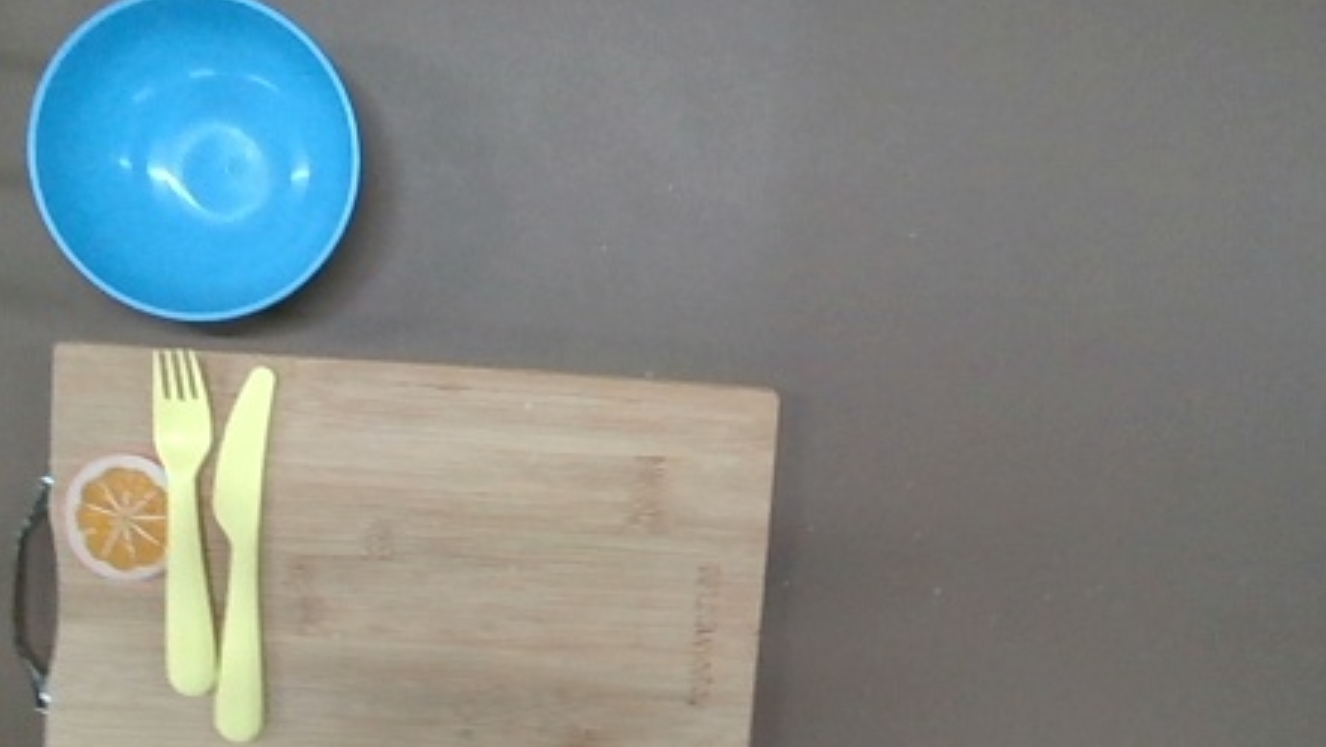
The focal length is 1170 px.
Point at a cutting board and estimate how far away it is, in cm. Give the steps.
Pixel: (487, 601)
Endpoints: (54, 594), (761, 635)
Apparent size = √((761 − 54)² + (635 − 594)²) = 708 px
Real size ≈ 32.8 cm
Depth = focal length × real size / apparent size = 1170 × 32.8 / 708 = 54.2 cm
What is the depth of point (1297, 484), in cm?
56.5
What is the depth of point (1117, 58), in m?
0.54
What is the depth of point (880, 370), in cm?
55.1
